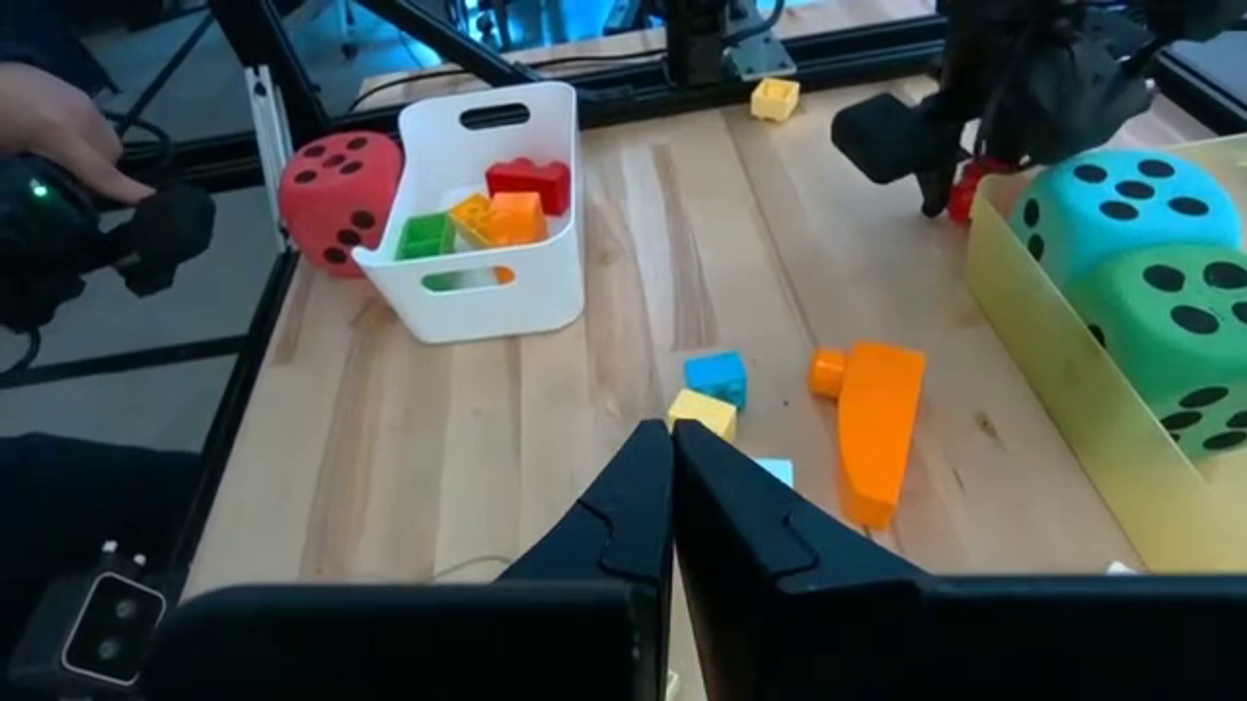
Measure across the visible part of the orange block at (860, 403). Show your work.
Physical size ≈ 9.2 cm
Opposite edges: (843, 509), (871, 344)
Size in the image = √((871 − 843)² + (509 − 344)²) = 167 px
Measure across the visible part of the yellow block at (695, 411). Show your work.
Physical size ≈ 3.5 cm
Opposite edges: (671, 406), (735, 421)
Size in the image = √((735 − 671)² + (421 − 406)²) = 66 px
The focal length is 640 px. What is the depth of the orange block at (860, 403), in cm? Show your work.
Depth = focal length × physical size / size in the image = 640 × 9.2 / 167 = 35.3 cm
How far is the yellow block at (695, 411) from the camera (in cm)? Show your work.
Depth = focal length × physical size / size in the image = 640 × 3.5 / 66 = 33.9 cm
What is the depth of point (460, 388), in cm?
40.7
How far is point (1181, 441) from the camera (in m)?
0.300
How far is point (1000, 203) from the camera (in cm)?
38.2
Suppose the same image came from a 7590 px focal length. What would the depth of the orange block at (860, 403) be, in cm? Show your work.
Depth = focal length × physical size / size in the image = 7590 × 9.2 / 167 = 418.1 cm
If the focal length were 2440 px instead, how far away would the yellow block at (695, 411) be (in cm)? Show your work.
Depth = focal length × physical size / size in the image = 2440 × 3.5 / 66 = 129.4 cm
